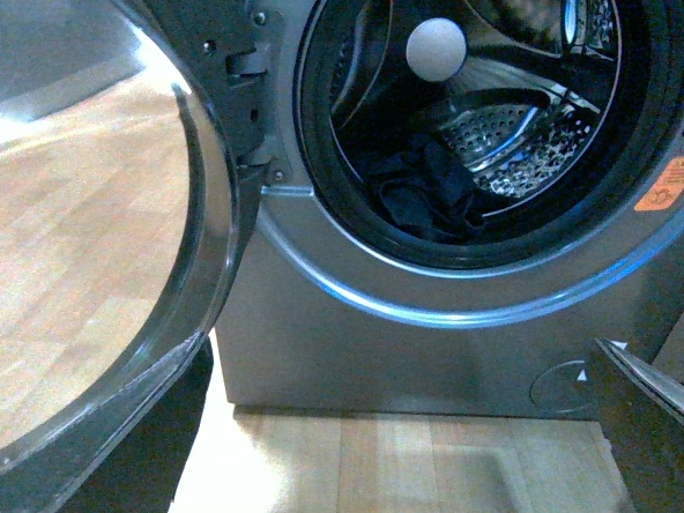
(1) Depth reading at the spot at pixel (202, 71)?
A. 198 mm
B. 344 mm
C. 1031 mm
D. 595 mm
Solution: B
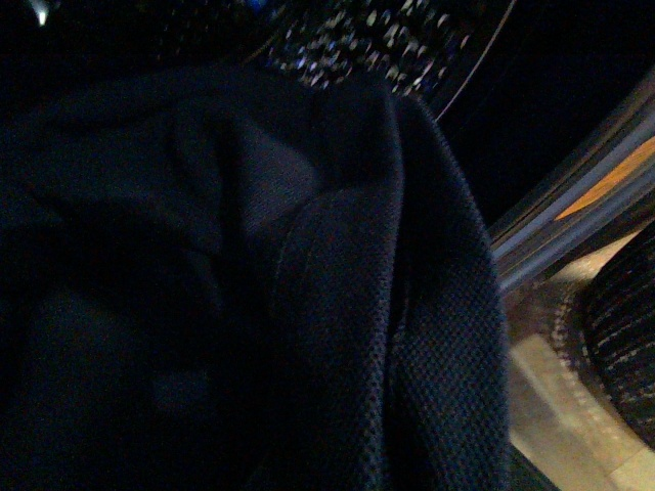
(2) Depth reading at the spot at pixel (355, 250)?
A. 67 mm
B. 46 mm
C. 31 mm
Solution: A
